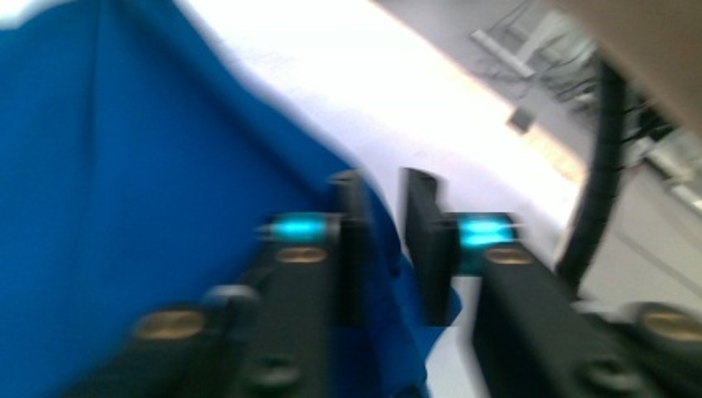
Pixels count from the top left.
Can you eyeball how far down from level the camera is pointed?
45°
